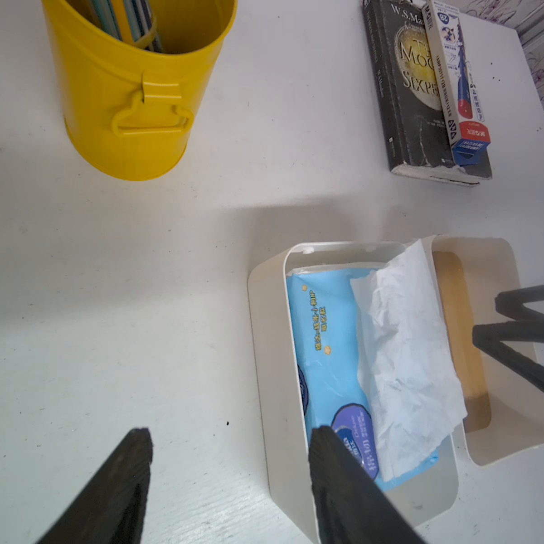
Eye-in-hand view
Q1. How far in front of the tool tip does the dark book at [412, 116] sit along the approach axis, ignoring sideways offset in centimetres? A rough figure will do. Return JSON.
A1. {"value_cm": 32}

Q2. pointing at the dark book at [412, 116]: required horizontal and vertical move
I need it in centimetres. A rough figure will do. Return JSON. Use signs: + is right and up.
A2. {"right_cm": 20, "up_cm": 8}

